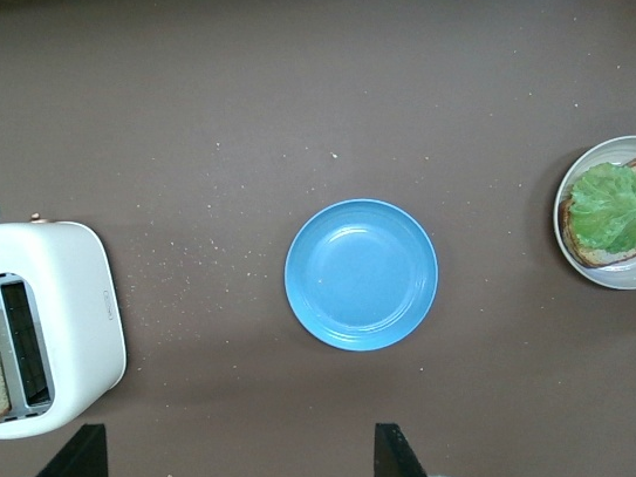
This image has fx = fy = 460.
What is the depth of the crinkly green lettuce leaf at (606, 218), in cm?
59.7
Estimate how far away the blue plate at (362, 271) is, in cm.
59.6
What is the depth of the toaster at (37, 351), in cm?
47.1
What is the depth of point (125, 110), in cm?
59.9
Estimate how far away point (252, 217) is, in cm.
60.8
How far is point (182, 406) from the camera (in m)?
0.627
